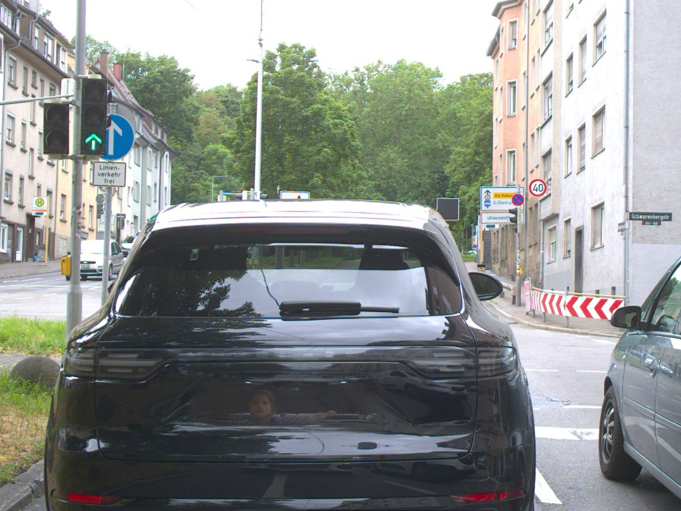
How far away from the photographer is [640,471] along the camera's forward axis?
9.00 metres

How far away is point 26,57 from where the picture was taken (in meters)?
75.1

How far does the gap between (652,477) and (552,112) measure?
45.6 meters

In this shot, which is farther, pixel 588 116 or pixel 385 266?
pixel 588 116

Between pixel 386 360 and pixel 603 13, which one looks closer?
pixel 386 360

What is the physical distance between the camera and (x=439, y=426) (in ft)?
17.4

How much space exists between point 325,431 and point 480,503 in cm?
62

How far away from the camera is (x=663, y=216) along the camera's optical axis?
34317 millimetres

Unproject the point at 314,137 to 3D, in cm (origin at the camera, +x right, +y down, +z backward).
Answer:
(-111, -495, -6172)

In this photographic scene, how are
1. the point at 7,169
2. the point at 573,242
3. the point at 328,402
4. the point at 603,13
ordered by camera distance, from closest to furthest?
the point at 328,402
the point at 603,13
the point at 573,242
the point at 7,169

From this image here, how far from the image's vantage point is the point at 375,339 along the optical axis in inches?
209

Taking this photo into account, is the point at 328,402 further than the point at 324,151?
No

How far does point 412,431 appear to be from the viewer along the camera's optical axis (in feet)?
16.8

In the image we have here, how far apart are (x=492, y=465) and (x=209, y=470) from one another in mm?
1023

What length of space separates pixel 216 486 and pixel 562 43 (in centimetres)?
4788

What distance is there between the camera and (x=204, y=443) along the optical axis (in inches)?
207

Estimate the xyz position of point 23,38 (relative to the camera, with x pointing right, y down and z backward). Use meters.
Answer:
(-15.66, -10.63, -72.13)

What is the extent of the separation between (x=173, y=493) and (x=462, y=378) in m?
1.13

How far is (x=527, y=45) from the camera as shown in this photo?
65.0 metres

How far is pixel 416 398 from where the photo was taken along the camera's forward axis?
527cm

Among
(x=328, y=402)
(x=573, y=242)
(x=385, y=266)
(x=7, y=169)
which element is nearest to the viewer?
(x=328, y=402)

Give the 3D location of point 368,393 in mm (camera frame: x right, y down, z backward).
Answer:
(100, 488, -5185)

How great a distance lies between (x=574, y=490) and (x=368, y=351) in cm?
408
